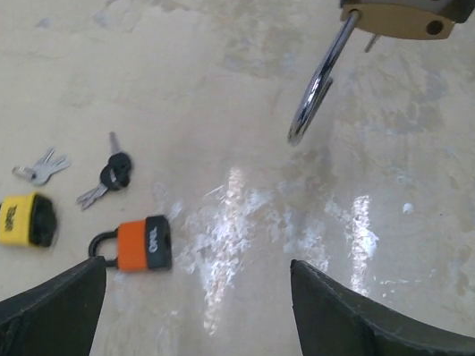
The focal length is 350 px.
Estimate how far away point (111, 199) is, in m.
0.33
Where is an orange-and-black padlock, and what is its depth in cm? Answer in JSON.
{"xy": [144, 241], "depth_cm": 28.6}
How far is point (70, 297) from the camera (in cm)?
11.3
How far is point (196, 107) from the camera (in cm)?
35.6
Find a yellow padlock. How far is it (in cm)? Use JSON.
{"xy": [27, 216], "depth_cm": 29.6}
